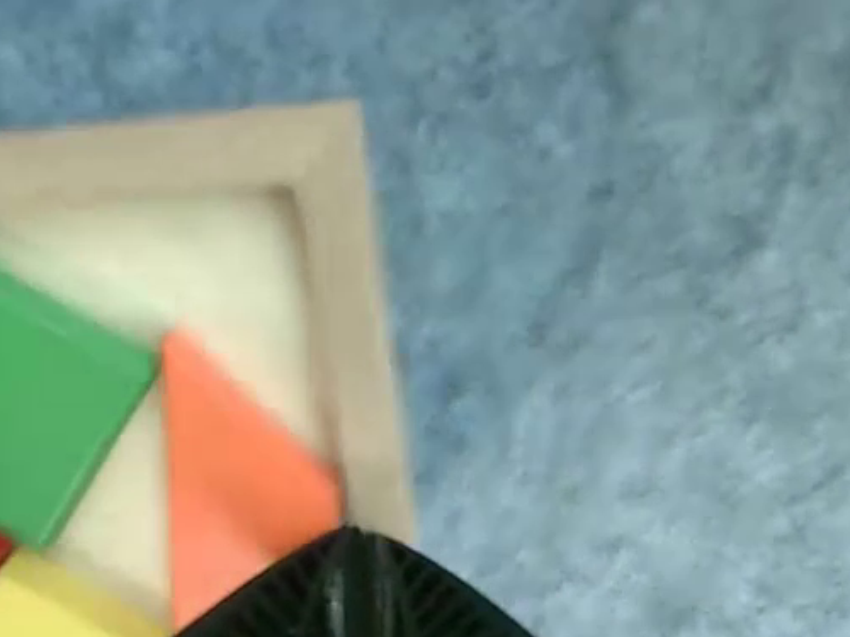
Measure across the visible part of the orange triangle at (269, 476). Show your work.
True size ~ 2.5 cm
Opposite edges: (168, 480), (336, 474)
Size in pixels = sqrt((336 - 168)**2 + (480 - 474)**2) = 168 px
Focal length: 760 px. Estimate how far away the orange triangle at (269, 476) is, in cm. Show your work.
Distance = focal length * true size / size in pixels = 760 * 2.5 / 168 = 11.3 cm
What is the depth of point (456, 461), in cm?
12.5
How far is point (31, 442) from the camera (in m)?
0.110
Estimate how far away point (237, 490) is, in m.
0.116
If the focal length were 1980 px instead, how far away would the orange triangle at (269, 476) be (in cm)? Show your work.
Distance = focal length * true size / size in pixels = 1980 * 2.5 / 168 = 29.5 cm
